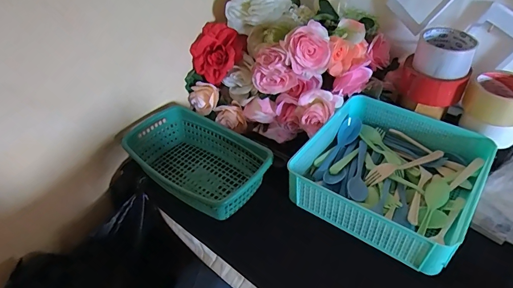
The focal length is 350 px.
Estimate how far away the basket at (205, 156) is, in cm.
61.6
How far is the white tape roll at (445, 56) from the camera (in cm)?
58.4
